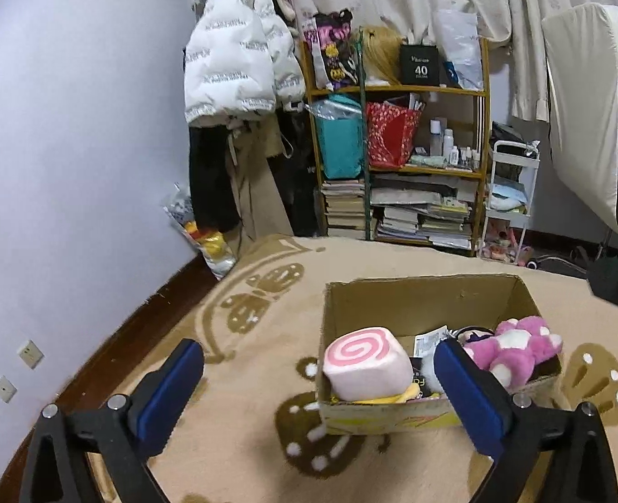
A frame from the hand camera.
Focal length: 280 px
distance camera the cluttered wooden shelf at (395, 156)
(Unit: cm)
101 centimeters or so.
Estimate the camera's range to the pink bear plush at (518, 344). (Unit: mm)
It's 183 millimeters away.
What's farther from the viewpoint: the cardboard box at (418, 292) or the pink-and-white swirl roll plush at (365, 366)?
Looks like the cardboard box.
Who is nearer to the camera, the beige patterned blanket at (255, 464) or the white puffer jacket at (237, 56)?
The beige patterned blanket is closer.
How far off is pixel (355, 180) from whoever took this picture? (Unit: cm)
Looks like 109 centimeters.
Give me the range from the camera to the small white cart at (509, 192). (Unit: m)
Depth: 0.90 meters.
